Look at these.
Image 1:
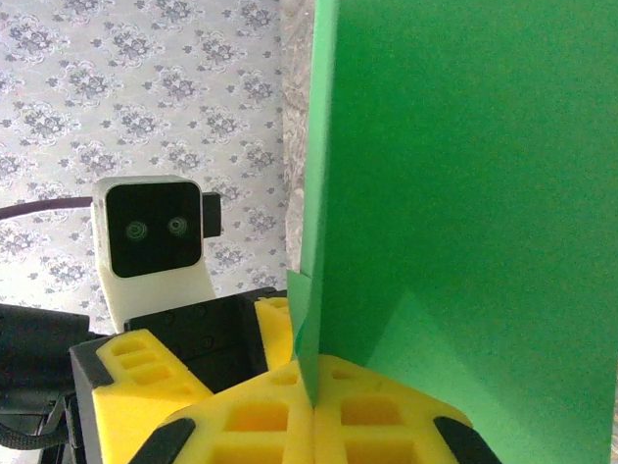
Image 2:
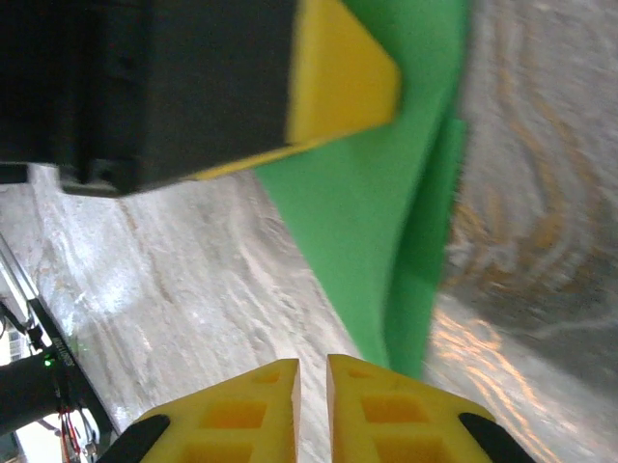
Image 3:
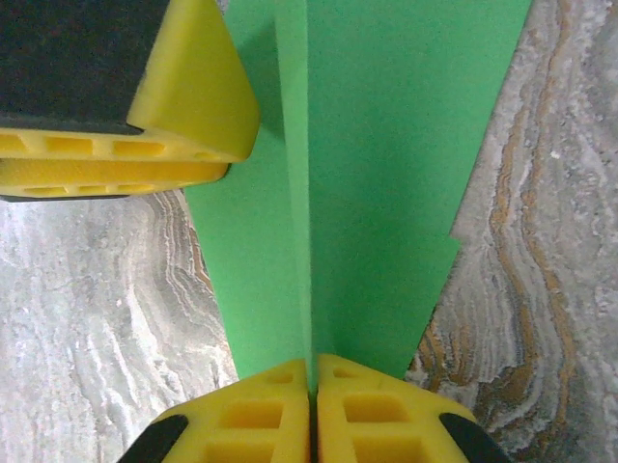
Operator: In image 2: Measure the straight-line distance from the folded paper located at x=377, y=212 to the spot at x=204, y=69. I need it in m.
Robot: About 0.067 metres
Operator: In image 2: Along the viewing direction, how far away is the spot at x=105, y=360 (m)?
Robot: About 0.310 metres
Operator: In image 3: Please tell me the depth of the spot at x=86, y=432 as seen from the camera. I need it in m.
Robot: About 0.130 metres
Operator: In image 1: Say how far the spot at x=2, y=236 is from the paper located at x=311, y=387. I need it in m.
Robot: About 0.655 metres
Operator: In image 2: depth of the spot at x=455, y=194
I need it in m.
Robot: About 0.106 metres
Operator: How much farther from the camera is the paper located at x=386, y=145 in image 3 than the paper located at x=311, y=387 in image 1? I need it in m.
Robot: 0.027 metres
